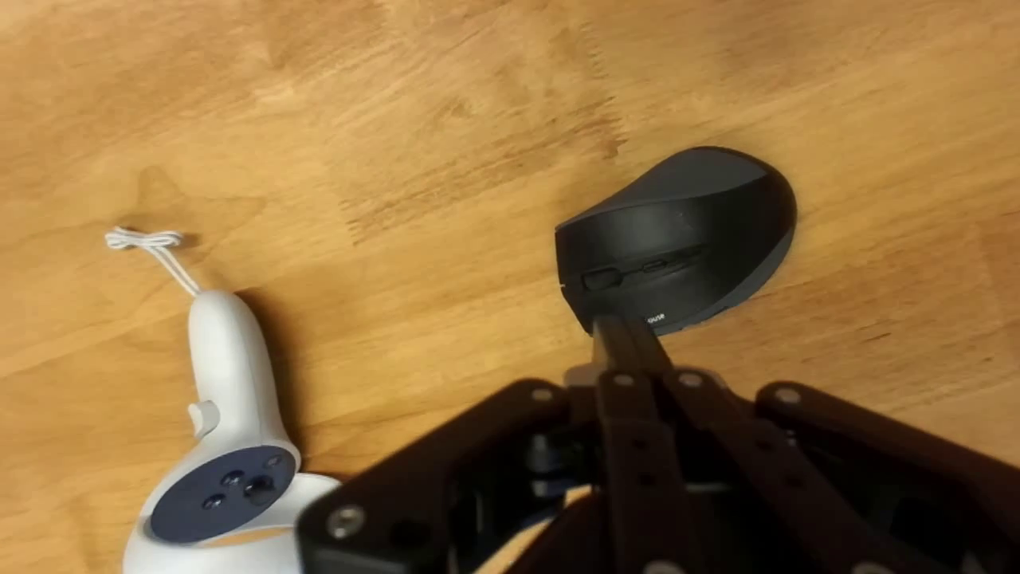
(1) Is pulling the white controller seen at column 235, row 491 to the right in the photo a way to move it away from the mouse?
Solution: no
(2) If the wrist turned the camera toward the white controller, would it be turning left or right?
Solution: left
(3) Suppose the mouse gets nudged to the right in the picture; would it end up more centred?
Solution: no
